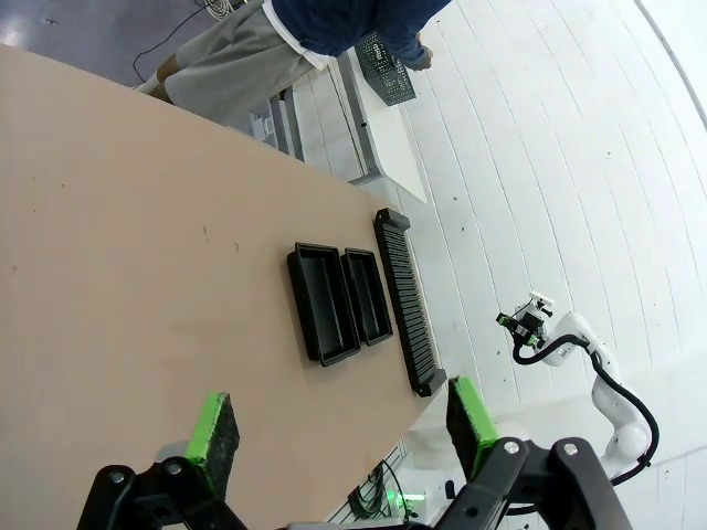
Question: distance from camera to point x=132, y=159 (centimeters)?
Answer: 37 cm.

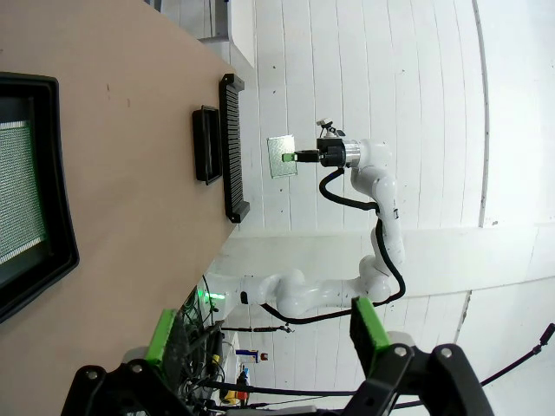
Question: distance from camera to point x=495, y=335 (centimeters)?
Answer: 230 cm.

